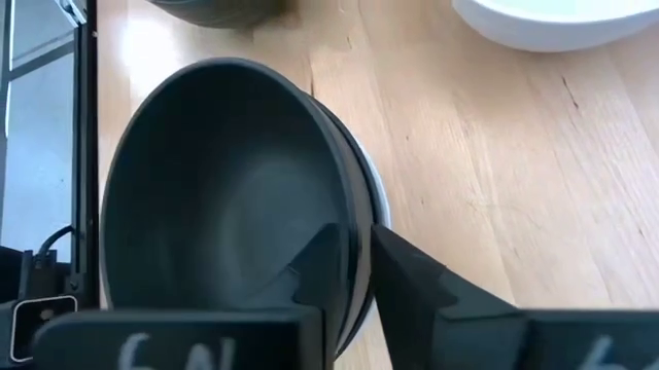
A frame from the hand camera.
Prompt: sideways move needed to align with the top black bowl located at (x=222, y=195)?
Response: left: 2.5 in

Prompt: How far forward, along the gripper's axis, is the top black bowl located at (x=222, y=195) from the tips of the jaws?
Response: 2.4 in

